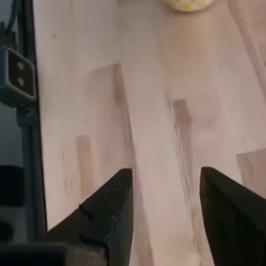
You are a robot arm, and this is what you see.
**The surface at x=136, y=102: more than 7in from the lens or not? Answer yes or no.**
yes

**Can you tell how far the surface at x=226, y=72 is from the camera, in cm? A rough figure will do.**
The surface at x=226, y=72 sits about 30cm away.

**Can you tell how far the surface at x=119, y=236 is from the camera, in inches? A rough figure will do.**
Estimated at 3in.

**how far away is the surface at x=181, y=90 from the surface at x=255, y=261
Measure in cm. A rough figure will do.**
25cm or so.

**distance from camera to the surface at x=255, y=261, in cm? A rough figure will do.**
Its depth is about 7cm.

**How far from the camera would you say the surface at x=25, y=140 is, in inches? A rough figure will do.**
The depth is 13in.

